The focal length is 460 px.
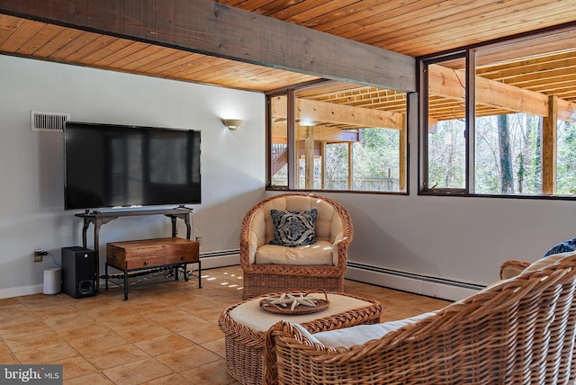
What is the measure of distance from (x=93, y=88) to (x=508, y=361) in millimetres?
4636

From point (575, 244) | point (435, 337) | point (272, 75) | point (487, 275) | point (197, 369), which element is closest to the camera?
point (435, 337)

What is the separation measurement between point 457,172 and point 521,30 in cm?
126

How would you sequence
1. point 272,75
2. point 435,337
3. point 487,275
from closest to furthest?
point 435,337 < point 487,275 < point 272,75

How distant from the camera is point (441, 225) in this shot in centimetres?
415

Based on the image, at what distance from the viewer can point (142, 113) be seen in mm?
5004

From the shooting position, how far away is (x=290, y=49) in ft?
10.7

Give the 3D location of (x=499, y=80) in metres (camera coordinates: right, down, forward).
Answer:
(1.80, -0.96, 3.90)

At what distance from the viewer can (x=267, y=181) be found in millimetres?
6129

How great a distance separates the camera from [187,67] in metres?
4.71

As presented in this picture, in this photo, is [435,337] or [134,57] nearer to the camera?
[435,337]

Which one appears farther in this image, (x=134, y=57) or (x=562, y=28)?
(x=134, y=57)

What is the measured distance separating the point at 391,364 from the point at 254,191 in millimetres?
5002

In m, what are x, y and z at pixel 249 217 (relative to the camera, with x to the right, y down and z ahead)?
(-0.36, 0.24, 4.34)

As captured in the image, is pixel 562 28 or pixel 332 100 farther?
pixel 332 100

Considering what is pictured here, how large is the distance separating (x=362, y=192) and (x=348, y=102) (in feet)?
3.32

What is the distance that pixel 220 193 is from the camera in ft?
18.7

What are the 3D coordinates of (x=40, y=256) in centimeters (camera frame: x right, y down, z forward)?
(-238, 62, 438)

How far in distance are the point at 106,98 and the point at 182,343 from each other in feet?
9.39

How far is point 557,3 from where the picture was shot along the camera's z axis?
9.72ft

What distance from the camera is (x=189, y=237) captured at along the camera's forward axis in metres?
4.98

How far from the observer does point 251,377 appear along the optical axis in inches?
93.2

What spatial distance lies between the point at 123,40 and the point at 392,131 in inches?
104
